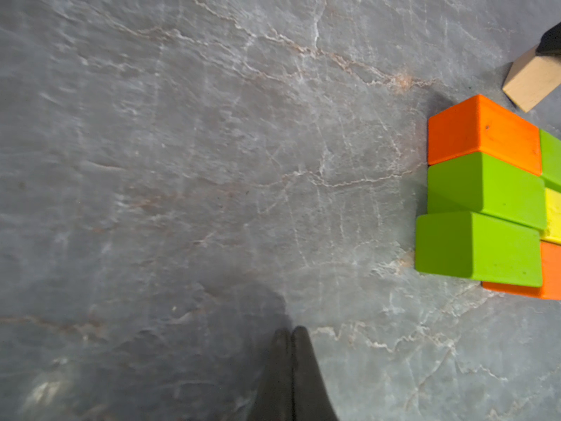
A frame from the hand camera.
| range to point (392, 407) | 117 mm |
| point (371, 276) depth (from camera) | 120 mm |
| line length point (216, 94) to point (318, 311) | 99 mm |
